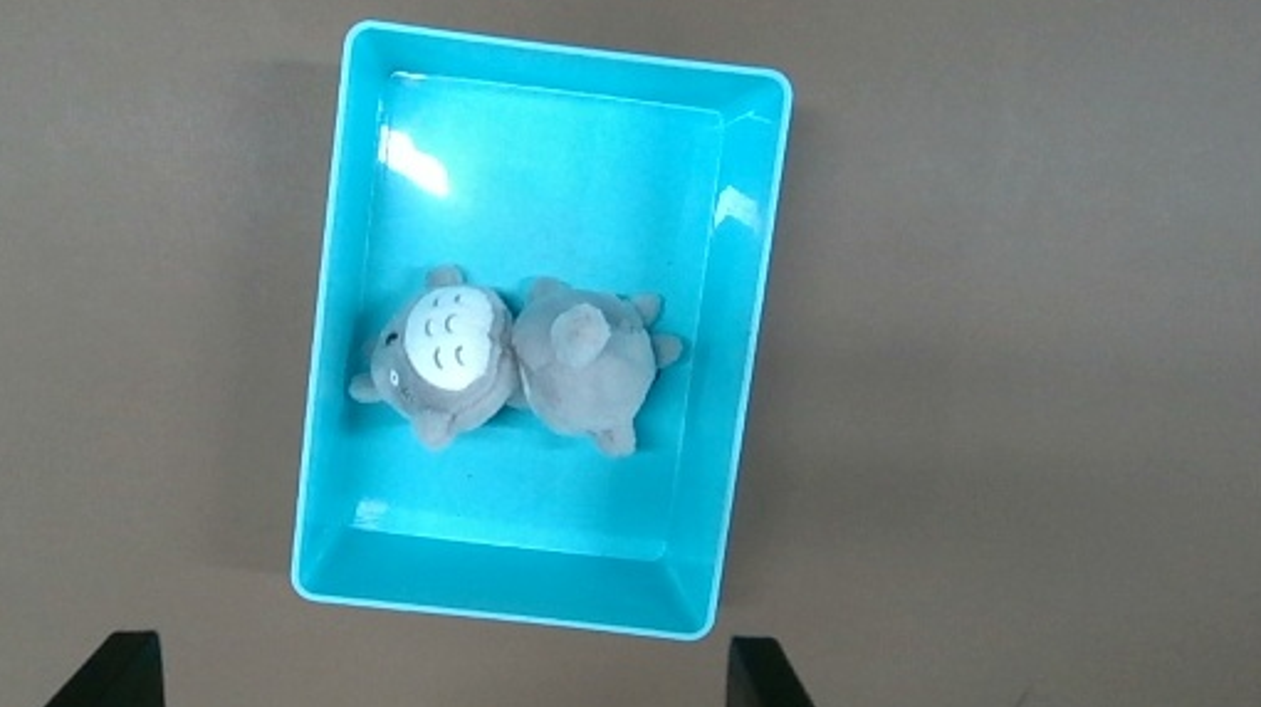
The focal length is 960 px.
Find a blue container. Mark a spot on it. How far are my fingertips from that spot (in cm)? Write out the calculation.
Where the fingertips would meet: at (444, 691), depth ≈ 16.4 cm
Blue container: at (510, 159), depth ≈ 61.6 cm
Forward = object depth - fingertip depth = 61.6 - 16.4 = 45.2 cm
Right of the fingertips ≈ 1.4 cm
Down from the fingertips ≈ -17.1 cm
Distance = √(forward² + right² + down²) = √(45.2² + 1.4² + (-17.1)²) = 48.3 cm
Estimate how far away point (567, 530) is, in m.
0.643
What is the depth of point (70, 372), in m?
0.623
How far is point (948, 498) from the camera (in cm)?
64.4
